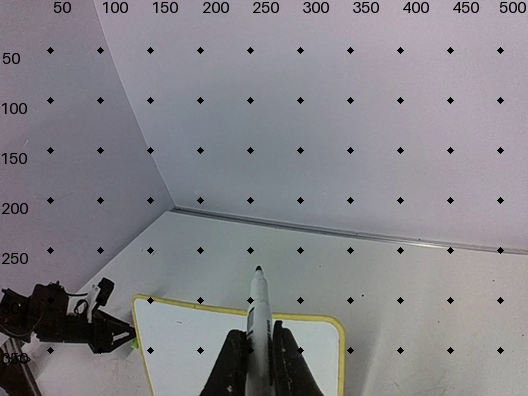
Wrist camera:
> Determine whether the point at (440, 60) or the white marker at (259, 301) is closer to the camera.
The white marker at (259, 301)
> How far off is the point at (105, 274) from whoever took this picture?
30.4 in
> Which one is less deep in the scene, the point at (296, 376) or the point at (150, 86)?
The point at (296, 376)
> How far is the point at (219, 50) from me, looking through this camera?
22.6 in
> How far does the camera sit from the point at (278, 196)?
29.1 in
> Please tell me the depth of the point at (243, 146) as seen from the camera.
27.8 in
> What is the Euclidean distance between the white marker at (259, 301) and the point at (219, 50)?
23.6 in
